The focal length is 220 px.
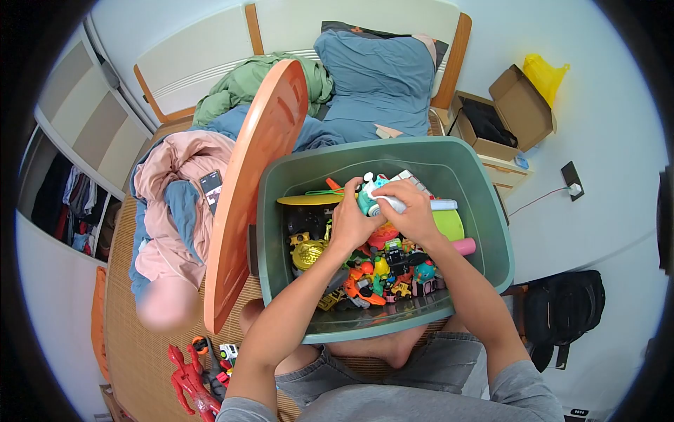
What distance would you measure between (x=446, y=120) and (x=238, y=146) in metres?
0.854

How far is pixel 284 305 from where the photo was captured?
0.953 ft

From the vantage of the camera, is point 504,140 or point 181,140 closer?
point 181,140

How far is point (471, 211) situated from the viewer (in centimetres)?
47.7

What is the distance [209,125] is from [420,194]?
0.851 metres

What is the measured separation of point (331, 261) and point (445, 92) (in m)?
0.846

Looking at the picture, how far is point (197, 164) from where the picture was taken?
54.1 centimetres

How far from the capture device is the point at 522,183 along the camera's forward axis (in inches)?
28.65

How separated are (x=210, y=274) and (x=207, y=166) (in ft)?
1.406

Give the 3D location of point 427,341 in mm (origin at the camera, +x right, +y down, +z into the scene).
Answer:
(230, 338, 507)

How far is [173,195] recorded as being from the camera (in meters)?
0.484

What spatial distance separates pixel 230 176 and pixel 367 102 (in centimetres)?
61.4

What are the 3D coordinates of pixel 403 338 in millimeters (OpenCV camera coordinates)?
(158, 317, 508)

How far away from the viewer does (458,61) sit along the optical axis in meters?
0.591

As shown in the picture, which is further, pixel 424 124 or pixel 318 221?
pixel 424 124

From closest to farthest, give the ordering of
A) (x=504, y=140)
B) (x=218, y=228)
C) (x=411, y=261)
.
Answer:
(x=218, y=228) → (x=411, y=261) → (x=504, y=140)

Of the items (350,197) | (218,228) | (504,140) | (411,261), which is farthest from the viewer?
(504,140)

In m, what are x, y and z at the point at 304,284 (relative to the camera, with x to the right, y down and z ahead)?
(-0.061, 0.095, 0.308)

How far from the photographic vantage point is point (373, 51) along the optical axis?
565 millimetres

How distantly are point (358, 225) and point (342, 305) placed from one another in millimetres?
303

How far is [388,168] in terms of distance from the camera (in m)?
0.548

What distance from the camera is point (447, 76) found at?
2.177 ft

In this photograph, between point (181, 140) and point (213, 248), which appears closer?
point (213, 248)
